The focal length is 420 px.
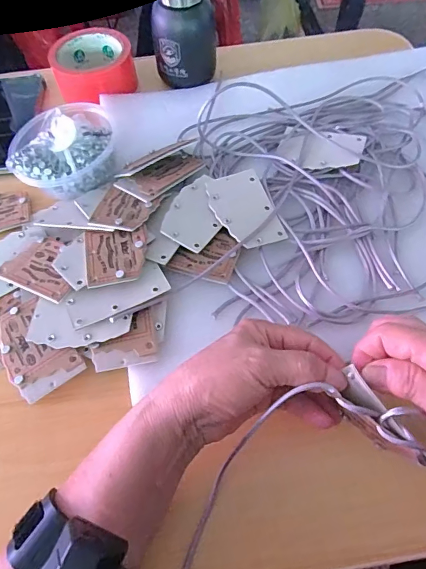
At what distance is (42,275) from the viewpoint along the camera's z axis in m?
0.368

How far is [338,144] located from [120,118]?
24.7 centimetres

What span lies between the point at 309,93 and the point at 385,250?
0.794 feet

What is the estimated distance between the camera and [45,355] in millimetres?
340

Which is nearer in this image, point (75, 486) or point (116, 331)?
point (75, 486)

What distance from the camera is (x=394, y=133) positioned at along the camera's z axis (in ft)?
1.455

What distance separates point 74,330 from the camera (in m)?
0.336

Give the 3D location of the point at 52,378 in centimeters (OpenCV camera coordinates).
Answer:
(-12.8, 7.5, 33.3)

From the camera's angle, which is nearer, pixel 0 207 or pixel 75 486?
pixel 75 486

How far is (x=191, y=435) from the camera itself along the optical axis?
262mm

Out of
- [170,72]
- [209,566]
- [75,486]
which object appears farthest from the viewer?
[170,72]

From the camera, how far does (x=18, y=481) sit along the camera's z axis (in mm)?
317

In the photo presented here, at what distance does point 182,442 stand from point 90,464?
0.057m

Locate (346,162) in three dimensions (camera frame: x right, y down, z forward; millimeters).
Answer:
(133, -122, 417)

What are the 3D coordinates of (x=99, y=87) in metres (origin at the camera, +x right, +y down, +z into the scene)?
(-0.137, -0.238, 0.504)

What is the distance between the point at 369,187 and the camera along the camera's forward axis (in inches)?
16.19

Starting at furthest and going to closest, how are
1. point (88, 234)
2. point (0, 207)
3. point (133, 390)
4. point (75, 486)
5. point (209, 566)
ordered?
point (0, 207) → point (88, 234) → point (133, 390) → point (209, 566) → point (75, 486)

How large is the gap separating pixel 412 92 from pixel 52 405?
502 millimetres

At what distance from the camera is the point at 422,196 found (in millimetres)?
410

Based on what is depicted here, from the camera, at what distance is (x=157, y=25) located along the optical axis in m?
0.469

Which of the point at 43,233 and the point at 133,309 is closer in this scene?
the point at 133,309

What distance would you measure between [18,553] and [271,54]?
0.614 m

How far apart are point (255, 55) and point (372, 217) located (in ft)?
1.077
